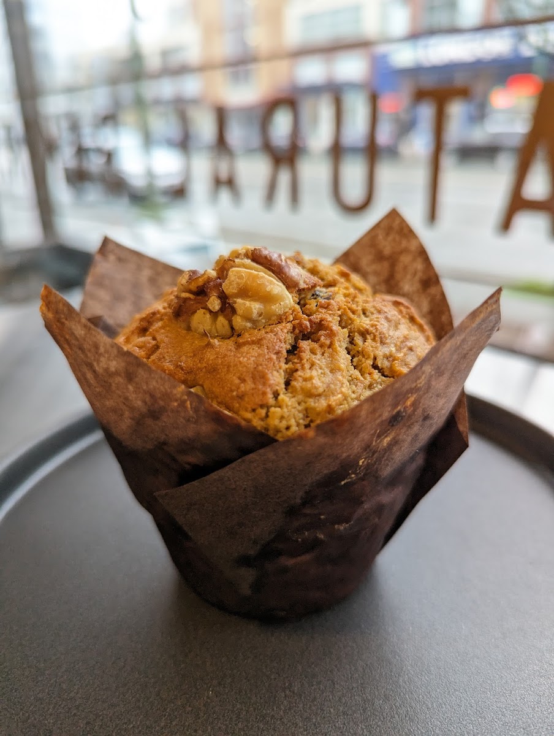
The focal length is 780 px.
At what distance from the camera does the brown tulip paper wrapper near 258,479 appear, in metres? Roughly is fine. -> 0.17 metres.
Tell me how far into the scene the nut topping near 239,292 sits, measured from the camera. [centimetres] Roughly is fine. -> 19 centimetres, roughly.
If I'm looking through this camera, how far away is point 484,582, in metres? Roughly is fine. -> I'd say 0.20 metres.
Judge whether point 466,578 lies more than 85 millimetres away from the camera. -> yes
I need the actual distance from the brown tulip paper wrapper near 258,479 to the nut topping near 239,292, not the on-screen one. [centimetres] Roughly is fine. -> Roughly 5 centimetres in a straight line.
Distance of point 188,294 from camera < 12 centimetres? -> no
